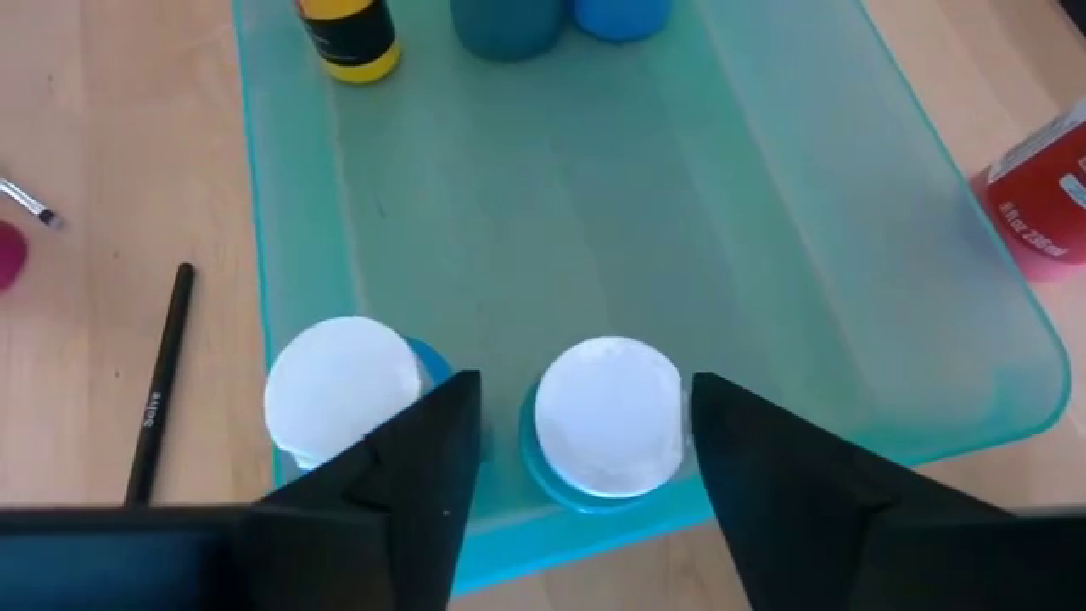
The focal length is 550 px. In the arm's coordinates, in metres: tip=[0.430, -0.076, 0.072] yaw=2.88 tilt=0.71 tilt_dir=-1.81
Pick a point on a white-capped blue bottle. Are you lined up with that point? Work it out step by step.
White-capped blue bottle: at (606, 423)
Where the gripper would land if lowered vertically: (593, 395)
Offset right in the picture: about 0.001 m
Offset up in the picture: about -0.008 m
Picture right, in the arm's axes = (cos(yaw), sin(yaw)) = (cos(2.88), sin(2.88)) = (-0.966, 0.259)
Picture up, in the arm's axes = (-sin(yaw), cos(yaw)) = (-0.259, -0.966)
Move = offset right * picture right + offset up * picture up = 0.001 * (-0.966, 0.259) + (-0.008) * (-0.259, -0.966) = (0.001, 0.008) m
Goal = tip + move = (0.430, -0.076) + (0.001, 0.008) = (0.431, -0.068) m
Length of the move = sqrt(0.001^2 + 0.008^2) = 0.008 m
Lined up (within 0.02 m)? 0.008 < 0.02, so yes
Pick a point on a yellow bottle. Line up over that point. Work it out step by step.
Yellow bottle: at (348, 39)
Where the gripper would land if lowered vertically: (593, 395)
Offset right in the picture: about -0.085 m
Offset up in the picture: about 0.145 m
Picture right, in the arm's axes = (cos(yaw), sin(yaw)) = (cos(2.88), sin(2.88)) = (-0.966, 0.259)
Picture up, in the arm's axes = (-sin(yaw), cos(yaw)) = (-0.259, -0.966)
Move = offset right * picture right + offset up * picture up = -0.085 * (-0.966, 0.259) + 0.145 * (-0.259, -0.966) = (0.045, -0.162) m
Goal = tip + move = (0.430, -0.076) + (0.045, -0.162) = (0.475, -0.238) m
Length of the move = sqrt(0.045^2 + (-0.162)^2) = 0.168 m
Lined up before the move (within 0.02 m)? 0.168 >= 0.02, so no
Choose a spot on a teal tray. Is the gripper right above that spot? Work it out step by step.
Teal tray: at (815, 221)
Where the gripper would land if lowered vertically: (593, 395)
Offset right in the picture: about 0.095 m
Offset up in the picture: about 0.082 m
Picture right, in the arm's axes = (cos(yaw), sin(yaw)) = (cos(2.88), sin(2.88)) = (-0.966, 0.259)
Picture up, in the arm's axes = (-sin(yaw), cos(yaw)) = (-0.259, -0.966)
Move = offset right * picture right + offset up * picture up = 0.095 * (-0.966, 0.259) + 0.082 * (-0.259, -0.966) = (-0.113, -0.055) m
Goal = tip + move = (0.430, -0.076) + (-0.113, -0.055) = (0.317, -0.131) m
Length of the move = sqrt((-0.113)^2 + (-0.055)^2) = 0.126 m
Lined up (within 0.02 m)? 0.126 >= 0.02, so no
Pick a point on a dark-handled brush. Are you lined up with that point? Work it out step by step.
Dark-handled brush: at (160, 382)
Where the gripper would land if lowered vertically: (593, 395)
Offset right in the picture: about -0.146 m
Offset up in the picture: about 0.019 m
Picture right, in the arm's axes = (cos(yaw), sin(yaw)) = (cos(2.88), sin(2.88)) = (-0.966, 0.259)
Picture up, in the arm's axes = (-sin(yaw), cos(yaw)) = (-0.259, -0.966)
Move = offset right * picture right + offset up * picture up = -0.146 * (-0.966, 0.259) + 0.019 * (-0.259, -0.966) = (0.136, -0.056) m
Goal = tip + move = (0.430, -0.076) + (0.136, -0.056) = (0.566, -0.132) m
Length of the move = sqrt(0.136^2 + (-0.056)^2) = 0.147 m
Lined up (within 0.02 m)? 0.147 >= 0.02, so no
